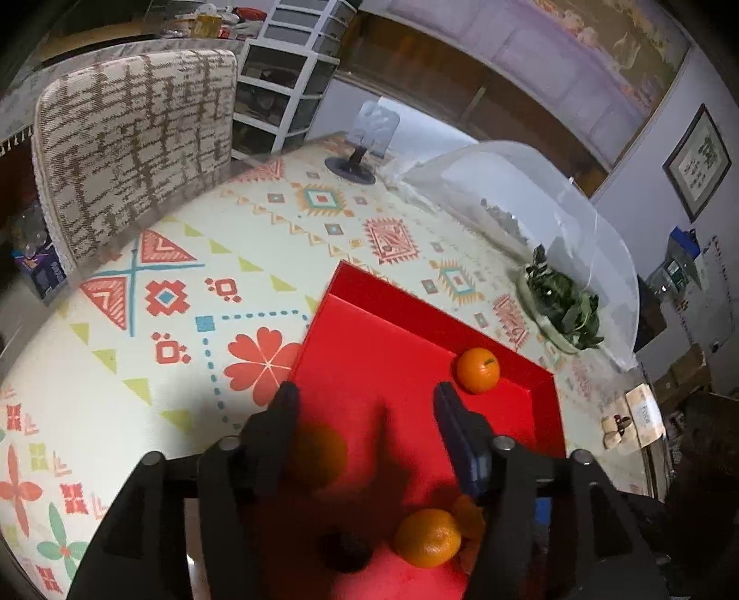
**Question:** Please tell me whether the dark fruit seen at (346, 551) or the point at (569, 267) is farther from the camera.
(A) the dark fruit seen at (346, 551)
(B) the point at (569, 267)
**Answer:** (B)

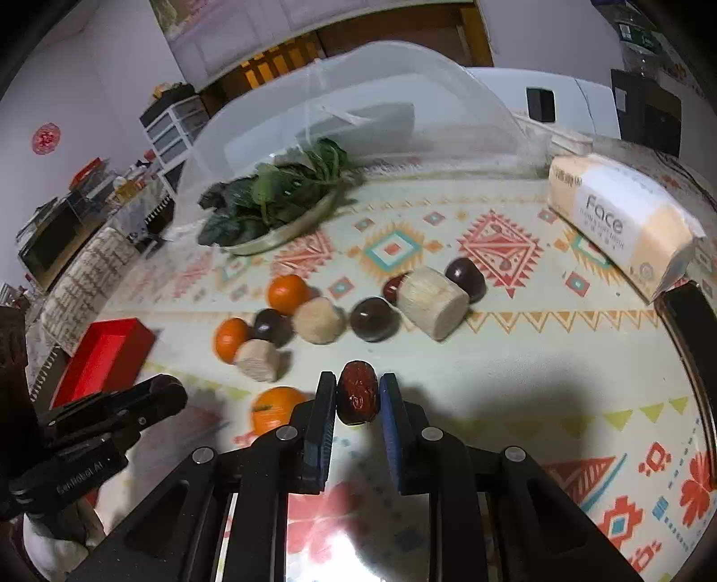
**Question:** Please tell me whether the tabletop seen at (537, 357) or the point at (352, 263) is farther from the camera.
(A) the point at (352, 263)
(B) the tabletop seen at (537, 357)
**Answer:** (A)

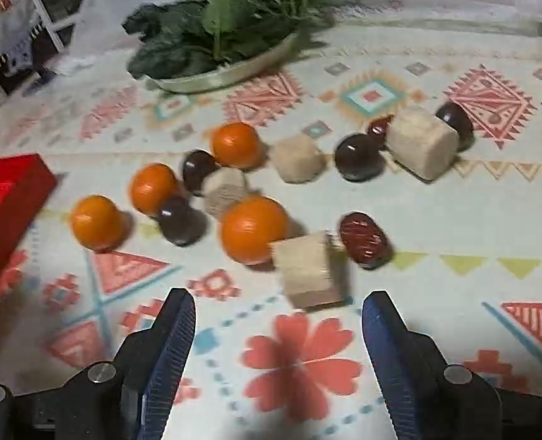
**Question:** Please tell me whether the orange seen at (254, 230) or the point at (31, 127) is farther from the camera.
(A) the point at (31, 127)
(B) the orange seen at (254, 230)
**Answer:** (A)

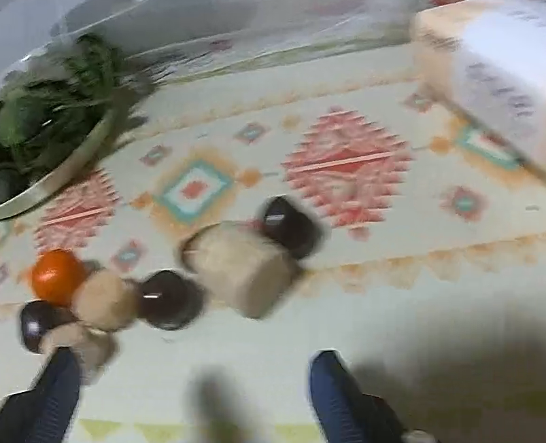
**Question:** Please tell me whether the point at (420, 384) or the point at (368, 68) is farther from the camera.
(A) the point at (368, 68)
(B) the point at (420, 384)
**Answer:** (A)

